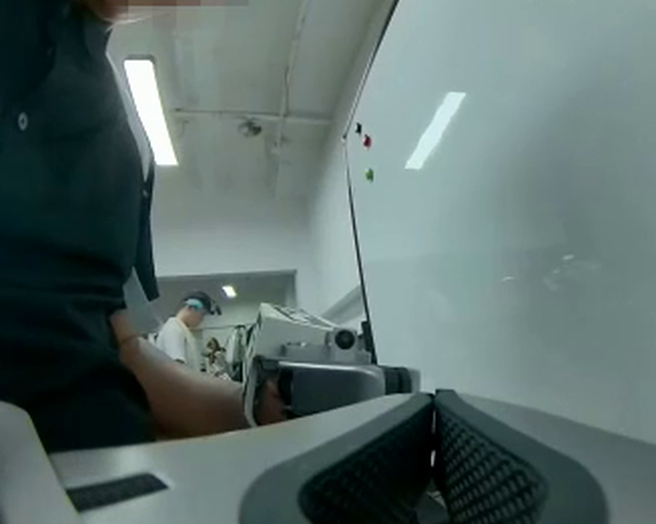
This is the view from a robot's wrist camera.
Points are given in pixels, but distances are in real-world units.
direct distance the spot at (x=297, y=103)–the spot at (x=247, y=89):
0.42m
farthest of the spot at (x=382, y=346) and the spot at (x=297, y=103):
the spot at (x=297, y=103)
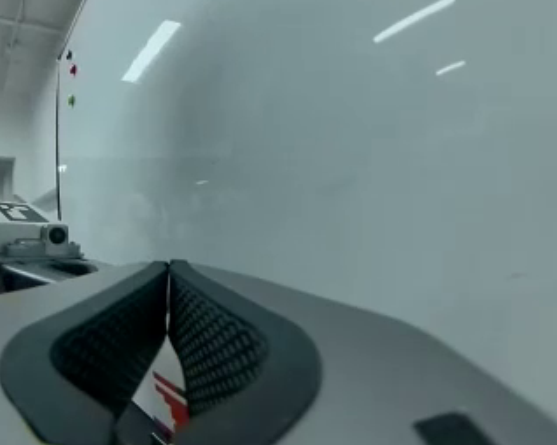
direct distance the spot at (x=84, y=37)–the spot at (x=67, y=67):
0.16m
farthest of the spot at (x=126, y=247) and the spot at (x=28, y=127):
the spot at (x=28, y=127)
